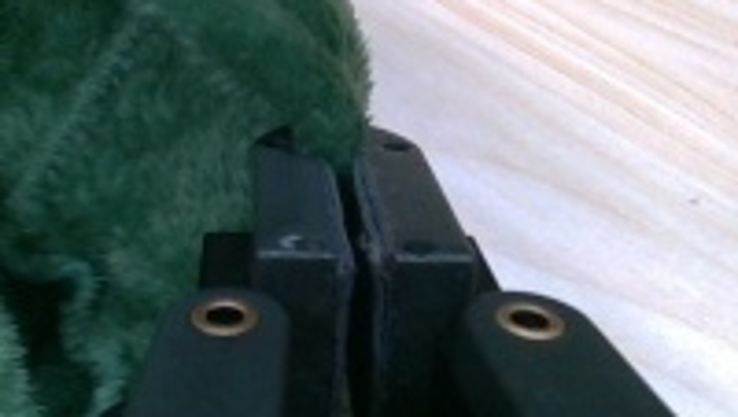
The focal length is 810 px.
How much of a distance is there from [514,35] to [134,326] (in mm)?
151

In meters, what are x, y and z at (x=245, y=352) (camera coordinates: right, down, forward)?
(-0.010, 0.011, 0.064)

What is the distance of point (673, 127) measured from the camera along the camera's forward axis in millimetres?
215

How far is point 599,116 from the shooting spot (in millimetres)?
216

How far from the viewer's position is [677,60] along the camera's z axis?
224 mm

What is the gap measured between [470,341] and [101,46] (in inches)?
2.66

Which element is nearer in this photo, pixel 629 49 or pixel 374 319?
pixel 374 319

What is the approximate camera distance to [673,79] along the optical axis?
0.222 m

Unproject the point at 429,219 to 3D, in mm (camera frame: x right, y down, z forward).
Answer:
(6, 1, 82)

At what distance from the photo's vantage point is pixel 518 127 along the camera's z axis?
214 mm

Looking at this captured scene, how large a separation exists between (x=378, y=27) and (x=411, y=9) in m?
0.012

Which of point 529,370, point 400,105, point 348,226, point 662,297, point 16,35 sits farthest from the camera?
point 400,105

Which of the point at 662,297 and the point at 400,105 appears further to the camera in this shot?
the point at 400,105

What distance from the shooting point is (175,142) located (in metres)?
0.109

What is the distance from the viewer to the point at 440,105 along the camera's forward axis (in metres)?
0.216

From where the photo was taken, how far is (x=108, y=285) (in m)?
0.118

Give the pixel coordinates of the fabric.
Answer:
(79,1)

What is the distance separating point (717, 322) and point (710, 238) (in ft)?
0.067
